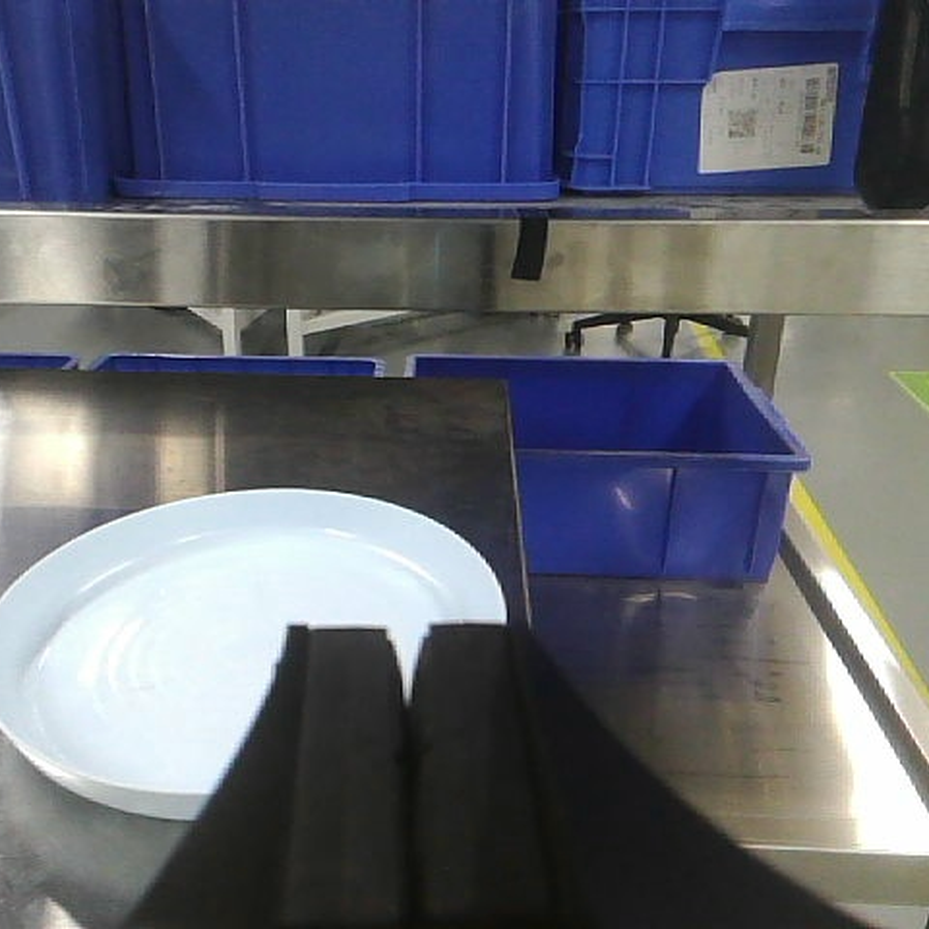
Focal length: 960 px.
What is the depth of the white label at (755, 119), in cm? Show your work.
Actual span ≈ 10.0 cm
Edges: (702, 123), (835, 114)
Span in pixels = sqrt((835 - 702)^2 + (123 - 114)^2) = 133 px
Distance from the camera = focal length * actual span / span in pixels = 960 * 10.0 / 133 = 72.2 cm
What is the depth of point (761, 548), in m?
1.133
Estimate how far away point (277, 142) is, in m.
0.747
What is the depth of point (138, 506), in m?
0.463
